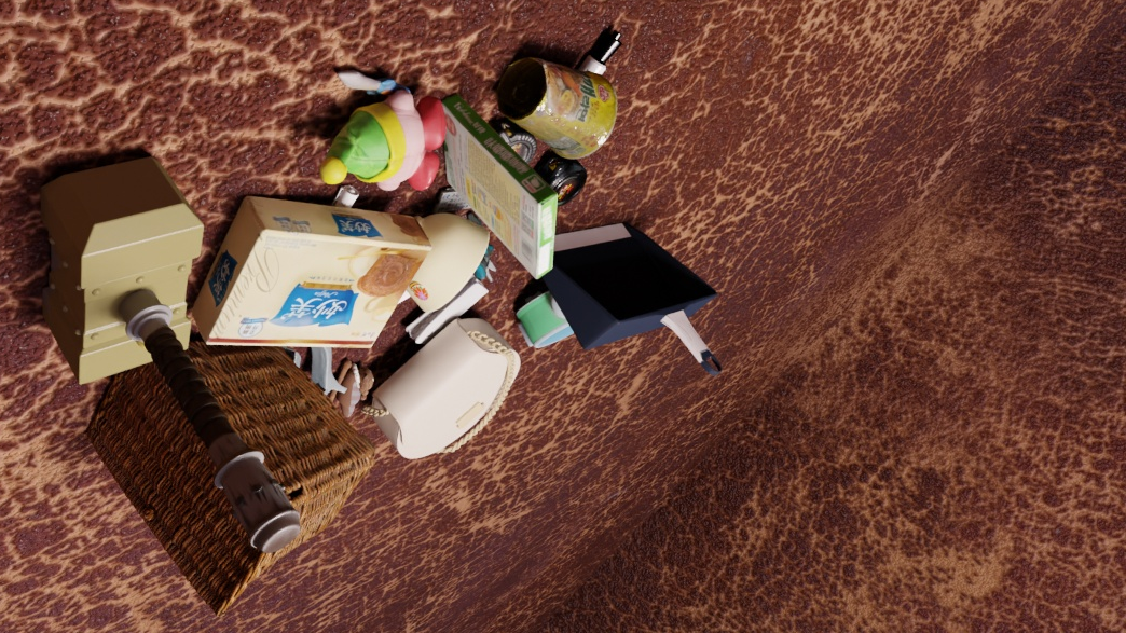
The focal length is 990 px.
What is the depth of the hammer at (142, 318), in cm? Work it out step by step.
Edges: (134, 158), (264, 552)
Actual span across the line of sight ≈ 32.8 cm
Span in the image = √((264 - 134)² + (552 - 158)²) = 415 px
Depth = focal length · actual span / span in the image = 990 · 32.8 / 415 = 78.2 cm
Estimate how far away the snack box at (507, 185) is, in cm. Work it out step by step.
Edges: (446, 97), (541, 277)
Actual span across the line of sight ≈ 21.1 cm
Span in the image = √((541 - 446)² + (277 - 97)²) = 204 px
Depth = focal length · actual span / span in the image = 990 · 21.1 / 204 = 102.4 cm
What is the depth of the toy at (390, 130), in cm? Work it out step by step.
Edges: (321, 164), (440, 164)
Actual span across the line of sight ≈ 11.2 cm
Span in the image = 440 - 321 = 119 px
Depth = focal length · actual span / span in the image = 990 · 11.2 / 119 = 93.2 cm
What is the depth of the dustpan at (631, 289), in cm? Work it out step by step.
Edges: (548, 291), (715, 291)
Actual span across the line of sight ≈ 22.5 cm
Span in the image = 715 - 548 = 167 px
Depth = focal length · actual span / span in the image = 990 · 22.5 / 167 = 133.4 cm
